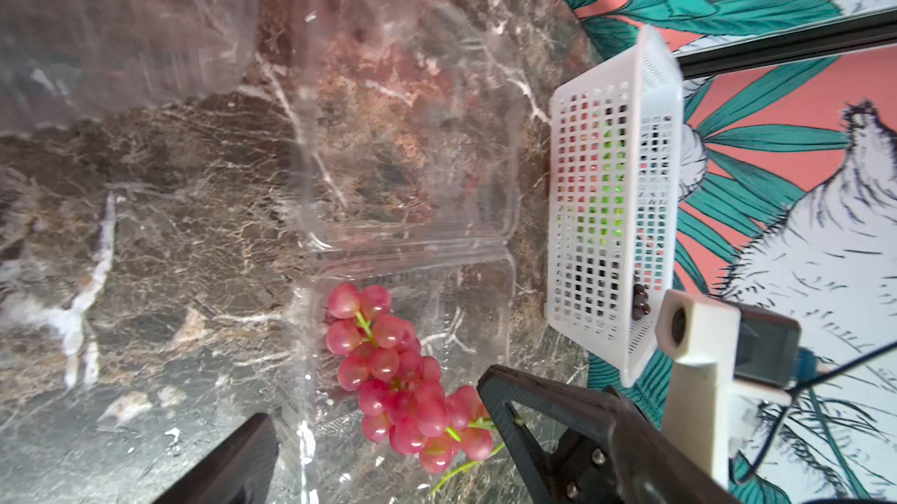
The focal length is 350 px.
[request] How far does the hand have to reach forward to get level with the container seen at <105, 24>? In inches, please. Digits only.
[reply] 3.5
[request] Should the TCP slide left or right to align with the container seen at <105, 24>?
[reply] left
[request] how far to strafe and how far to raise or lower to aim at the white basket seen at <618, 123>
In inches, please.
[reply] right: 6.9; up: 1.1
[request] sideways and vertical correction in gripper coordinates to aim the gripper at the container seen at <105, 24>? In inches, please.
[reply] left: 5.0; up: 3.8
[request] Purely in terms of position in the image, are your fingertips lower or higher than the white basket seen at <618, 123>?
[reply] lower
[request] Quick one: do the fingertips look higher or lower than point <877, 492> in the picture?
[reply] higher
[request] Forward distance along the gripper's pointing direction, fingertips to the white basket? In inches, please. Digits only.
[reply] 11.2
